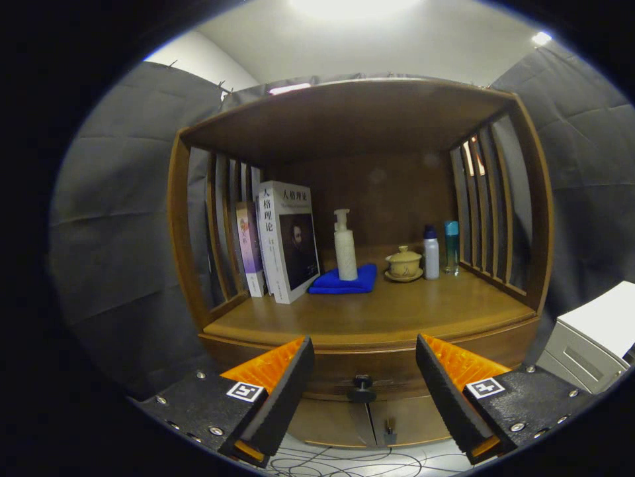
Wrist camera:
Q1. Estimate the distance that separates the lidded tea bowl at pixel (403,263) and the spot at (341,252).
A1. About 139mm

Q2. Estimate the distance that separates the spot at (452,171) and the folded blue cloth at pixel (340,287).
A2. About 459mm

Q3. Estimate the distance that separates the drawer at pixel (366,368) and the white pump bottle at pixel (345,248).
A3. About 303mm

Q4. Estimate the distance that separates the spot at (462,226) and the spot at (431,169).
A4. About 200mm

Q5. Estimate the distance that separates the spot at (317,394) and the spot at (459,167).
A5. About 645mm

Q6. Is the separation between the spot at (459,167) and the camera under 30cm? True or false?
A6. False

